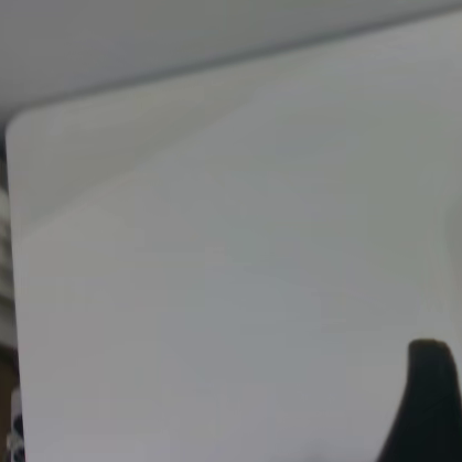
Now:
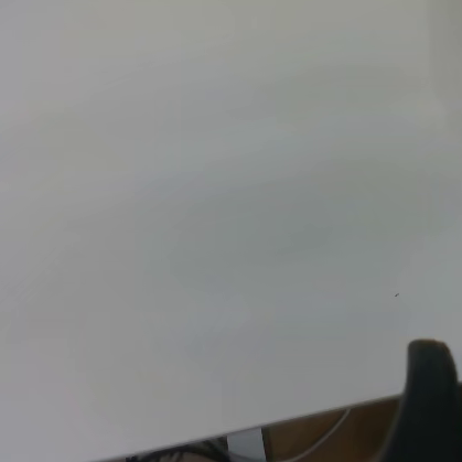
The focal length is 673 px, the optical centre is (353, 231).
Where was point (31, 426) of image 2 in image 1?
out of view
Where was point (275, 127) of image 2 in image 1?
[329, 394]
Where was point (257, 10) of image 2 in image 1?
[309, 288]
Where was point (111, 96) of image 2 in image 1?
[198, 371]
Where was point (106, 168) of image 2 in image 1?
[197, 436]
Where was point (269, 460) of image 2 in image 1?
out of view
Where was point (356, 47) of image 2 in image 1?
[391, 319]
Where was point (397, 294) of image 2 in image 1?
out of view
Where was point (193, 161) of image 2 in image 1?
[266, 427]
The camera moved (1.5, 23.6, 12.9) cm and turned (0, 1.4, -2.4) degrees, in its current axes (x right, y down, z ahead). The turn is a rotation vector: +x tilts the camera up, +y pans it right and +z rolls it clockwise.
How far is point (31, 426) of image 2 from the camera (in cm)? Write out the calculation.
In image 1: out of view, so can't triangulate
Depth: about 45.5 cm
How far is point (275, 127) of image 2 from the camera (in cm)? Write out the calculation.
In image 1: (329, 394)
Lens distortion: small
Corrected for the turn = (329, 394) rotated by (0, -1.4, 2.4) degrees = (306, 393)
Parallax in y = 393 - 127 = 266 px
Pixels from centre = 393 - 231 = 162 px
Depth = (focal length * move down - pixels from centre * move ahead) / parallax = (673 * 23.6 - 162 * 12.9) / 266 = (15882.8 - 2089.8) / 266 = 13793 / 266 = 51.9 cm
